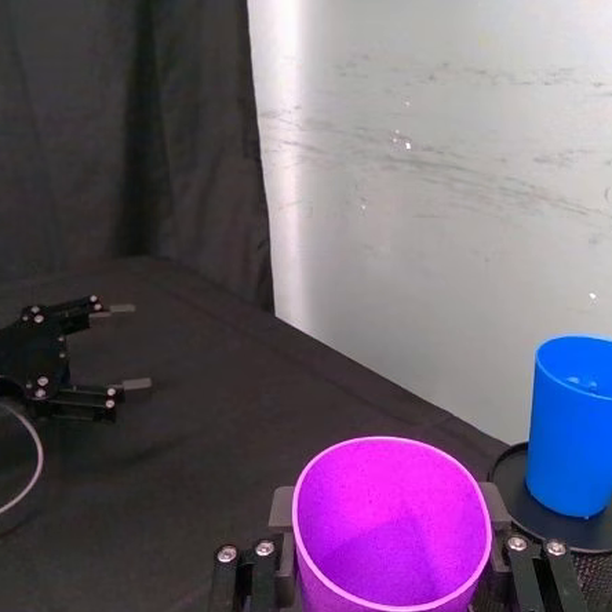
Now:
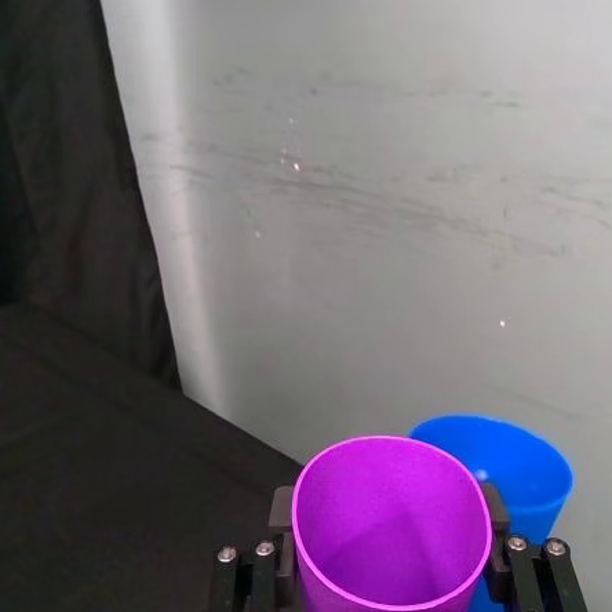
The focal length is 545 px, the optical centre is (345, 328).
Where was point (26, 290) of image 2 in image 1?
[159, 244]
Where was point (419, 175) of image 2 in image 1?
[526, 157]
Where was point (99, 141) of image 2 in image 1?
[231, 115]
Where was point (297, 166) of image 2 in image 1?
[408, 145]
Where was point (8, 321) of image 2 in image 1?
[149, 268]
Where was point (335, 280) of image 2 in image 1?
[434, 251]
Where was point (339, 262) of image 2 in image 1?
[440, 235]
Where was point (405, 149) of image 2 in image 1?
[515, 133]
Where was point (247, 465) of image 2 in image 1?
[371, 391]
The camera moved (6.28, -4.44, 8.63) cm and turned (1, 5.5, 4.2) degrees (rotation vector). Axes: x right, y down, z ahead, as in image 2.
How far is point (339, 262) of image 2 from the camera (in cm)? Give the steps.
In image 1: (440, 235)
Lens distortion: small
Without the rotation = (440, 235) rotated by (-1, -5.5, -4.2) degrees = (380, 241)
Parallax in x = 380 - 339 = 41 px
Pixels from centre = 380 - 345 = 35 px
Depth = (focal length · move right - pixels from centre · move ahead) / parallax = (545 · 6.28 - 35 · 8.63) / 41 = (3422.6 - 302.05) / 41 = 3120.55 / 41 = 76.1 cm
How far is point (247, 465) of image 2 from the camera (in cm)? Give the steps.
In image 1: (371, 391)
Lens distortion: small
Without the rotation = (371, 391) rotated by (-1, -5.5, -4.2) degrees = (324, 400)
Parallax in x = 324 - 247 = 77 px
Pixels from centre = 324 - 345 = -21 px
Depth = (focal length · move right - pixels from centre · move ahead) / parallax = (545 · 6.28 - (-21) · 8.63) / 77 = (3422.6 - (-181.23)) / 77 = 3603.83 / 77 = 46.8 cm
